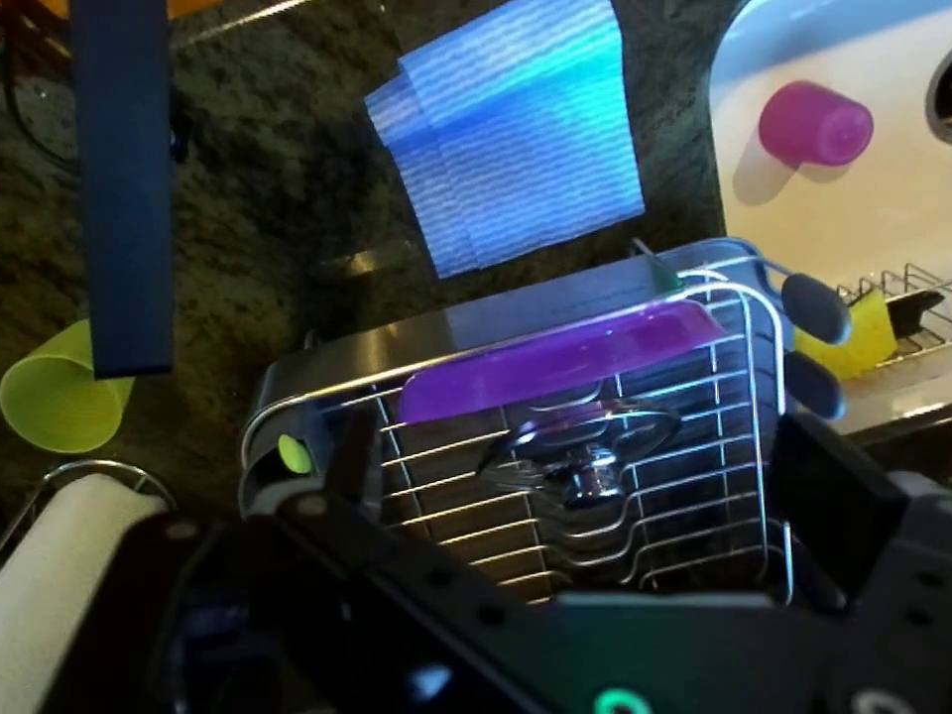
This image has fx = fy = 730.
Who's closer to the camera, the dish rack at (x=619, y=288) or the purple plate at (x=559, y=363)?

the purple plate

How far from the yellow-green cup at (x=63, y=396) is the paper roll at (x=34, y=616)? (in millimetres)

144 millimetres

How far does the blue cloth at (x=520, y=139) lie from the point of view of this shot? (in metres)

0.496 metres

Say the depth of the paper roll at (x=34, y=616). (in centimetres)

46.8 centimetres

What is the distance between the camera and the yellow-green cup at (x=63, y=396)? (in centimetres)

49.9 centimetres

